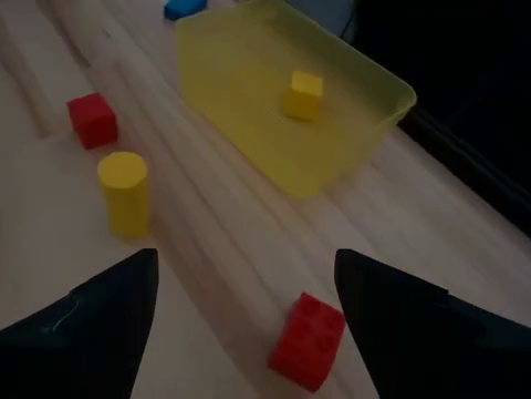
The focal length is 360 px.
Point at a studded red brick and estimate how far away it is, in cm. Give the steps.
Location: (309, 340)
Endpoints: (283, 330), (335, 354)
Apparent size = √((335 − 283)² + (354 − 330)²) = 57 px
Physical size ≈ 3.3 cm
Depth = focal length × physical size / apparent size = 360 × 3.3 / 57 = 20.8 cm
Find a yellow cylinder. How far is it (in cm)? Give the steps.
Location: (125, 192)
Endpoints: (104, 195), (148, 194)
Apparent size = √((148 − 104)² + (195 − 194)²) = 44 px
Physical size ≈ 2.7 cm
Depth = focal length × physical size / apparent size = 360 × 2.7 / 44 = 22.1 cm
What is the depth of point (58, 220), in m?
0.265
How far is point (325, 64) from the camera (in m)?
0.345
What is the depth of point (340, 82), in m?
0.342
